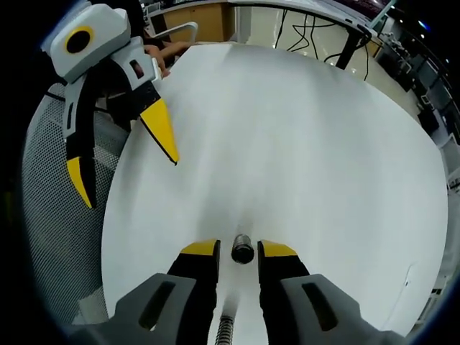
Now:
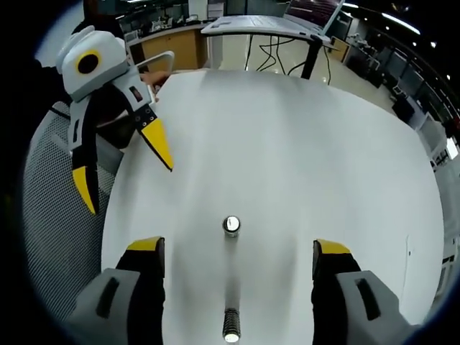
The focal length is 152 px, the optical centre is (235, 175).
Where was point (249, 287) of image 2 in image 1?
[247, 298]
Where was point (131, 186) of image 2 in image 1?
[134, 174]
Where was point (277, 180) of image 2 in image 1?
[300, 188]
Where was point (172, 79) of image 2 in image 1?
[192, 51]
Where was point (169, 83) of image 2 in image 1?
[187, 55]
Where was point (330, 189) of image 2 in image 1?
[353, 206]
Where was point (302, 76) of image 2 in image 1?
[337, 65]
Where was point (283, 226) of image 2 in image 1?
[296, 243]
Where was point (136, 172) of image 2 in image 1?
[140, 157]
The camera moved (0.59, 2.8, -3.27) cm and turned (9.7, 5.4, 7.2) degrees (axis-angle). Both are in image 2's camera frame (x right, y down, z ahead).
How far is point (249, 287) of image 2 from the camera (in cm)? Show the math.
Match in image 1: (247, 298)
Lens distortion: too large to triangulate
Depth by eye ~ 13.7 cm
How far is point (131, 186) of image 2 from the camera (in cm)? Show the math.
Match in image 1: (134, 174)
Lens distortion: too large to triangulate
Depth by eye ~ 19.0 cm
